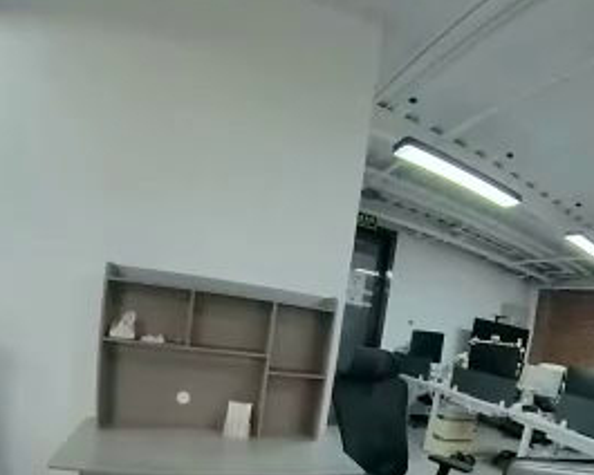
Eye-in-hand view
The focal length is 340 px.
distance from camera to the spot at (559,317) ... 4.7 metres.
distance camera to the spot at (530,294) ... 5.2 metres.
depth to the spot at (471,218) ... 3.9 metres.
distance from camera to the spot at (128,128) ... 1.4 metres.
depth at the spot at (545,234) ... 3.9 metres.
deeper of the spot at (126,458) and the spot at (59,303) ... The spot at (59,303).
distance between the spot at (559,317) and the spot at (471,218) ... 2.8 metres.
